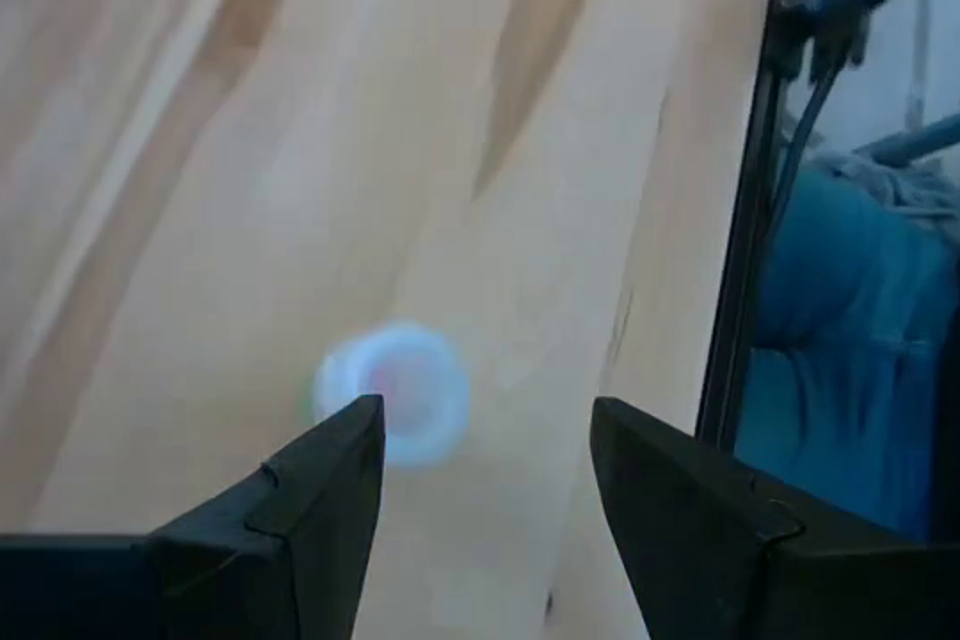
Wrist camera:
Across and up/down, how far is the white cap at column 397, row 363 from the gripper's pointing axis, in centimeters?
Move the gripper 2.7 cm left and 2.1 cm down.
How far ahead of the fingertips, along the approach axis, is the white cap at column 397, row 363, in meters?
0.077 m in the pointing direction.
